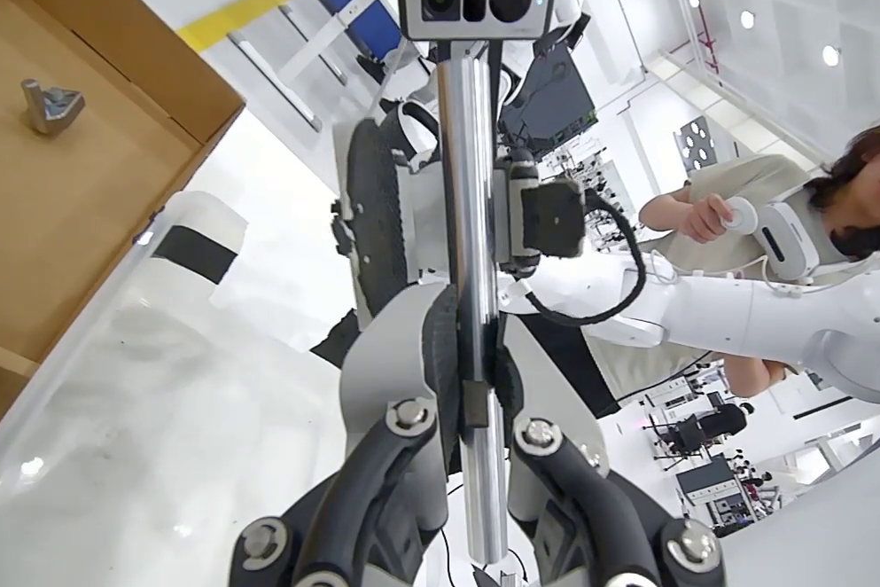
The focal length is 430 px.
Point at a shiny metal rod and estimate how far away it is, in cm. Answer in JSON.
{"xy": [462, 79], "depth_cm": 10.9}
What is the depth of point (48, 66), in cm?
29.0
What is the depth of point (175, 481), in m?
0.251
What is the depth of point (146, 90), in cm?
36.1
